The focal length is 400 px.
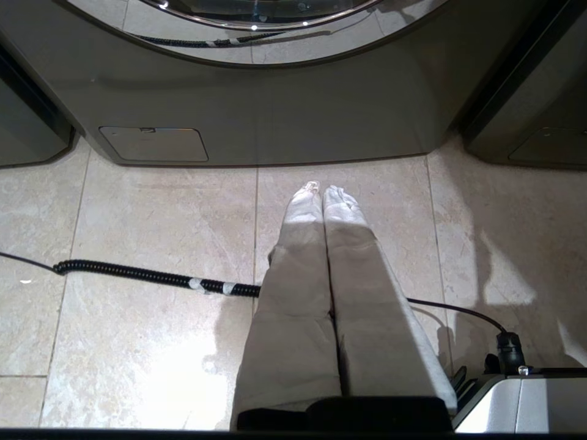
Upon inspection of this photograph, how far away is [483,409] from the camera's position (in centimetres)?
41.7

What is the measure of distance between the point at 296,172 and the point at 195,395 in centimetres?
42.8

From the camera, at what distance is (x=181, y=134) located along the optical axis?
0.640m

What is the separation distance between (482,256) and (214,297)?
0.480 metres

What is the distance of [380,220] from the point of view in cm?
74.2

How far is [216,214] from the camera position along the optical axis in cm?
73.8

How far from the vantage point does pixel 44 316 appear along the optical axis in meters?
0.669

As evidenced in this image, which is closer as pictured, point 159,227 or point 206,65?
point 206,65

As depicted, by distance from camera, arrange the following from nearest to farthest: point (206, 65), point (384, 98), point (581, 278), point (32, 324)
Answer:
point (206, 65)
point (384, 98)
point (32, 324)
point (581, 278)

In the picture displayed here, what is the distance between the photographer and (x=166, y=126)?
61.6 centimetres

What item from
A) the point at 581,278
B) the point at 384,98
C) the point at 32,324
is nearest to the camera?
the point at 384,98

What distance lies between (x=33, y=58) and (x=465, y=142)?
714 millimetres

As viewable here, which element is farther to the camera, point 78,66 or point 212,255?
point 212,255

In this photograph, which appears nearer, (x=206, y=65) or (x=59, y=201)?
(x=206, y=65)

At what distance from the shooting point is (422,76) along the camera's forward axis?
1.791 feet

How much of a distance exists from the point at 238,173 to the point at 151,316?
30.3cm

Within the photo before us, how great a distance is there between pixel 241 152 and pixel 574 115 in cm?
52.8

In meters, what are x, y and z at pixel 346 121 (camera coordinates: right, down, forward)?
(0.082, -0.154, 0.632)

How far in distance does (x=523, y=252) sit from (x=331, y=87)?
46.8 cm

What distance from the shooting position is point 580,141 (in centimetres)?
67.9

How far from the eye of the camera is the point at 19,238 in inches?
27.96

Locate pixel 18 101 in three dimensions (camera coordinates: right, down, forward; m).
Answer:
(-0.423, -0.182, 0.605)

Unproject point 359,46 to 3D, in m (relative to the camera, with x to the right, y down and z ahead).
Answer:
(0.077, -0.203, 0.473)
